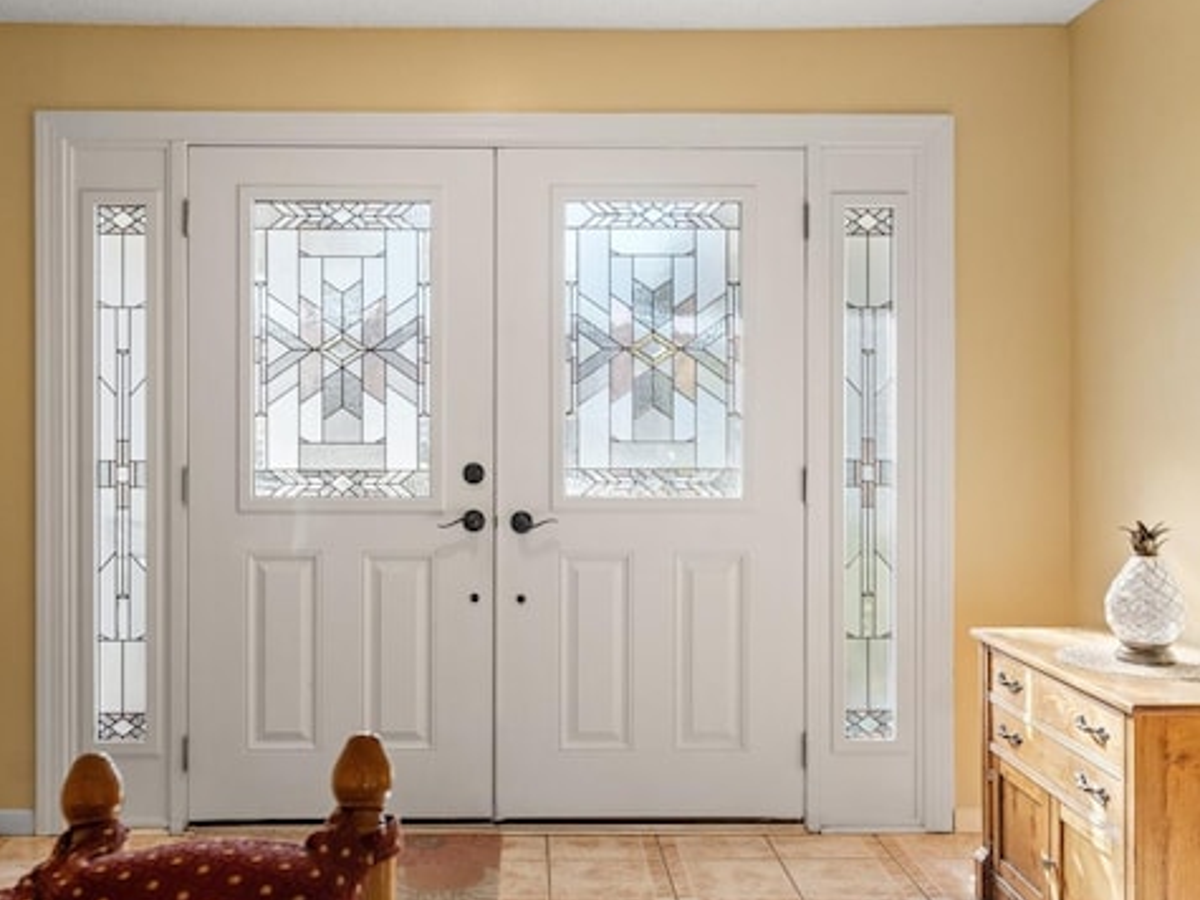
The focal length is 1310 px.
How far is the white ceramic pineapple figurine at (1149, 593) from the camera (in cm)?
289.6
